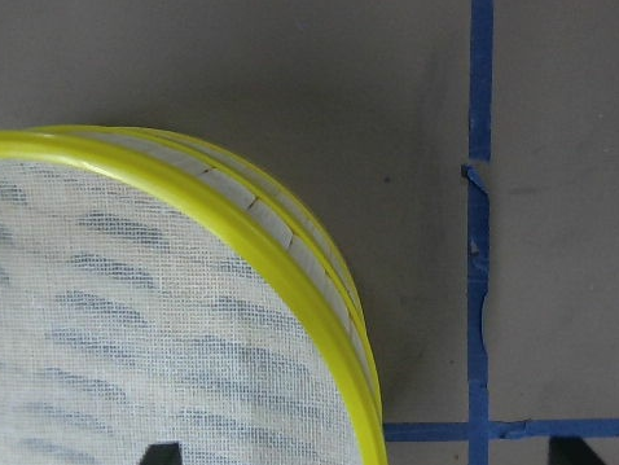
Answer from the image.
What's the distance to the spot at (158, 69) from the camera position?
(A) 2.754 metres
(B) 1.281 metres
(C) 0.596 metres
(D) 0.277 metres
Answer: (D)
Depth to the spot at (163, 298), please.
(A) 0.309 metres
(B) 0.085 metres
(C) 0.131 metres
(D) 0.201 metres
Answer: (D)
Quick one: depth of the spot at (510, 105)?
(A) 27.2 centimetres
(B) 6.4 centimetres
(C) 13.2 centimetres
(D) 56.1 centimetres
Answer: (A)
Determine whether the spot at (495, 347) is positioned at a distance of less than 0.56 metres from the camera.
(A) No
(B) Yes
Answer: (B)
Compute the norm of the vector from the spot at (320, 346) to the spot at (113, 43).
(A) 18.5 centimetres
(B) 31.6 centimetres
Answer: (A)
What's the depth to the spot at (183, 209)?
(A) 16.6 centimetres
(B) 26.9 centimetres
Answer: (A)
